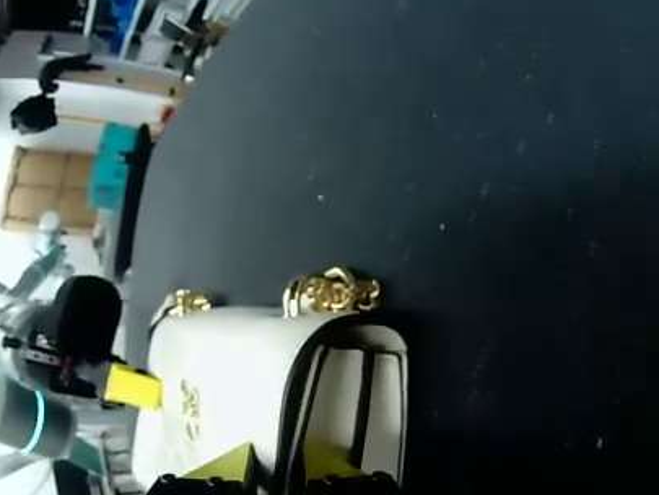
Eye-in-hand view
Pick the farther one: the spot at pixel (327, 140) or the spot at pixel (253, 119). The spot at pixel (253, 119)
Depth ordering question: the spot at pixel (152, 173) in front of the spot at pixel (490, 176) relative to the camera? No
Give me the direct distance from the spot at pixel (152, 173) to the spot at pixel (183, 411). Answer in centimetres. About 65.5cm
Tell me how far into the scene the spot at pixel (334, 243) sits, measured from the camera. Answer in centimetres. About 15.3cm
